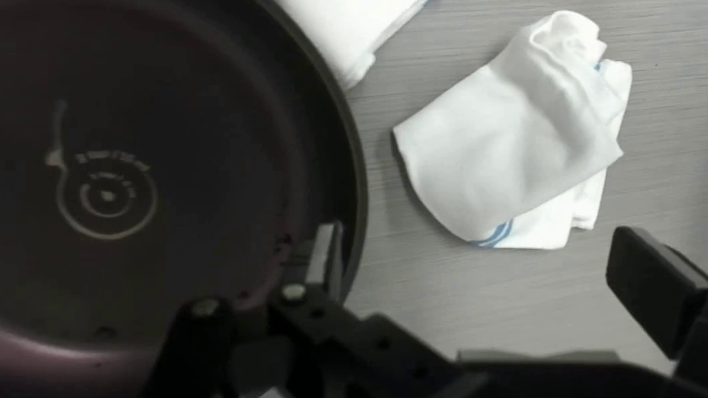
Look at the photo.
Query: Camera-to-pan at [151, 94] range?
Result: 30.2 cm
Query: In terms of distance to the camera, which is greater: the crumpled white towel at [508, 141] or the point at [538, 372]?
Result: The crumpled white towel at [508, 141]
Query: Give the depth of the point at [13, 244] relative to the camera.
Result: 31.8 cm
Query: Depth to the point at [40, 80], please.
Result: 29.0 cm
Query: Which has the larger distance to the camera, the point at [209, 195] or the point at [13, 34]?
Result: The point at [209, 195]
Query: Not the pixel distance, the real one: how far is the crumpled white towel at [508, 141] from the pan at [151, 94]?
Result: 24.2 cm
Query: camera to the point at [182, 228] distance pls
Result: 34.0 cm
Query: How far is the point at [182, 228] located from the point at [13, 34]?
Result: 14.4 cm
